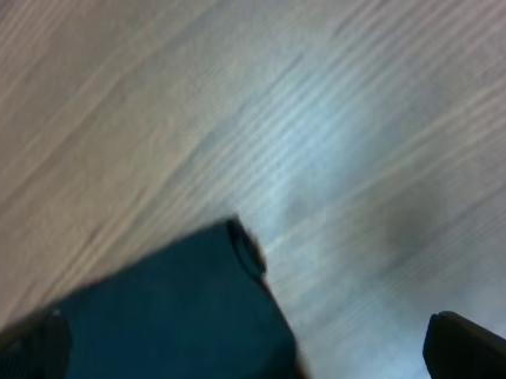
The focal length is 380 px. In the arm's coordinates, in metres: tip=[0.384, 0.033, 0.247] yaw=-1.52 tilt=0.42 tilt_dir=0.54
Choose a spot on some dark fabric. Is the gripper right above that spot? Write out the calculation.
Dark fabric: at (184, 340)
Going straight down, the gripper lands at: (307, 214)
Offset right in the image ~ -0.119 m
Offset up in the image ~ -0.128 m
Image right, in the arm's axes = (cos(yaw), sin(yaw)) = (cos(-1.52), sin(-1.52)) = (0.051, -0.999)
Image up, in the arm's axes = (-sin(yaw), cos(yaw)) = (0.999, 0.051)
Move = offset right * image right + offset up * image up = -0.119 * (0.051, -0.999) + (-0.128) * (0.999, 0.051) = (-0.134, 0.112) m
New position = tip + move = (0.384, 0.033) + (-0.134, 0.112) = (0.250, 0.145) m
Length of the move = sqrt((-0.134)**2 + 0.112**2) = 0.175 m
Lined up (within 0.02 m)? 0.175 >= 0.02, so no
